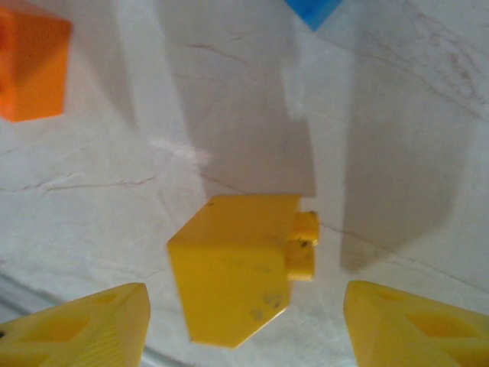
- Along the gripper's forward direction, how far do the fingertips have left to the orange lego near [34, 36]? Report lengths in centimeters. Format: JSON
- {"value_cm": 2.8}
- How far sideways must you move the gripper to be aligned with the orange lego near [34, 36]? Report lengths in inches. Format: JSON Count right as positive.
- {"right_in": -2.4}
